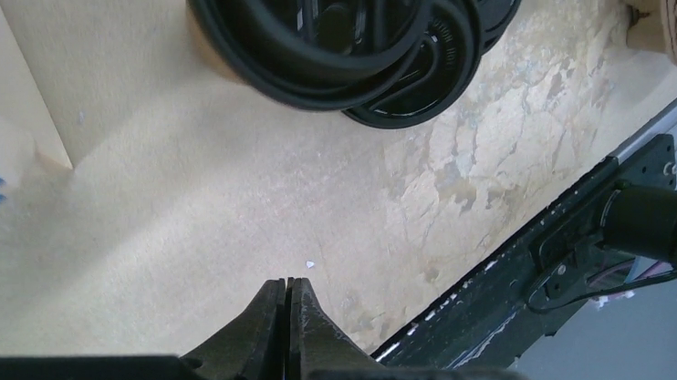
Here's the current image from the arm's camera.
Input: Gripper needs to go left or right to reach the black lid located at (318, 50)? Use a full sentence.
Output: To center on the black lid located at (318, 50), the arm must translate right.
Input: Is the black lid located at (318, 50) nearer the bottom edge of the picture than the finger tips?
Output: No.
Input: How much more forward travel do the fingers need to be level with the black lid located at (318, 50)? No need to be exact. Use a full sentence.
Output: Depth-wise, along the approach, the black lid located at (318, 50) lies in front of the fingers by 0.04 metres.
